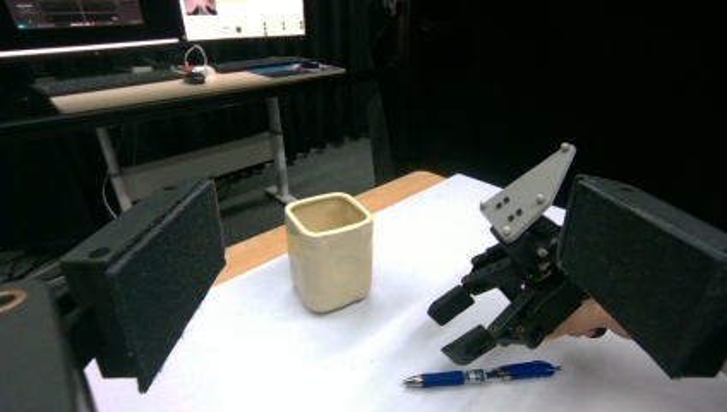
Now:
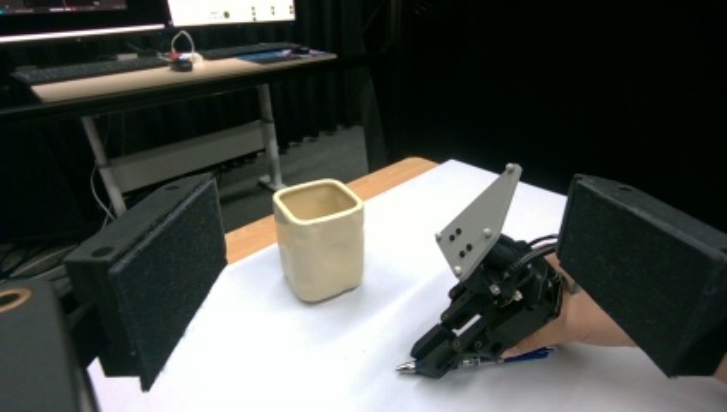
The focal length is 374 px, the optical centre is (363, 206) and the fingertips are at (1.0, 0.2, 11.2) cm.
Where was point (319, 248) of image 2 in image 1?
[329, 259]
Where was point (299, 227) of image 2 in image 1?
[309, 239]
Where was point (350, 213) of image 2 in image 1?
[359, 226]
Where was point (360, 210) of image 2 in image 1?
[369, 223]
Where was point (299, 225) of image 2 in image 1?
[309, 237]
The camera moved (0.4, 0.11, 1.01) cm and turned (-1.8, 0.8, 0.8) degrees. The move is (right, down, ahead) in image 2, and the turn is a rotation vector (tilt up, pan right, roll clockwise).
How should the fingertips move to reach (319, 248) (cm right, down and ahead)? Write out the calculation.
Same point in image 1: (329, 259)
Lens distortion: small
Corrected for the turn = (329, 259) rotated by (1.8, -0.8, -0.8) degrees = (325, 248)
Disparity in x = 325 − 319 = 6 px, too small to triangulate
Estimated depth ≈ 36.7 cm
Right of the camera = (x − centre x) × depth / focal length = (319 − 363) × 36.7 / 374 = -4.3 cm
Down from the camera = (y − centre y) × depth / focal length = (248 − 206) × 36.7 / 374 = 4.1 cm
From the fingertips = (right, down, depth) − fingertips = (-4.3, 4.1, 36.7) − (1.0, 0.2, 11.2) = (-5.3, 3.9, 25.5) cm
If I closed now, would that point be between the fingertips? no
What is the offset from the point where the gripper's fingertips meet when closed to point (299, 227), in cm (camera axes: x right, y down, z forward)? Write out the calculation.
Same point in image 1: (309, 239)
Lens distortion: small
Corrected for the turn = (309, 239) rotated by (1.8, -0.8, -0.8) degrees = (304, 228)
Disparity in x = 304 − 299 = 5 px, too small to triangulate
Estimated depth ≈ 35.3 cm
Right of the camera = (x − centre x) × depth / focal length = (299 − 363) × 35.3 / 374 = -6.0 cm
Down from the camera = (y − centre y) × depth / focal length = (227 − 206) × 35.3 / 374 = 2.0 cm
From the fingertips = (right, down, depth) − fingertips = (-6.0, 2.0, 35.3) − (1.0, 0.2, 11.2) = (-7.0, 1.8, 24.1) cm
If I closed now, would that point be between the fingertips? no
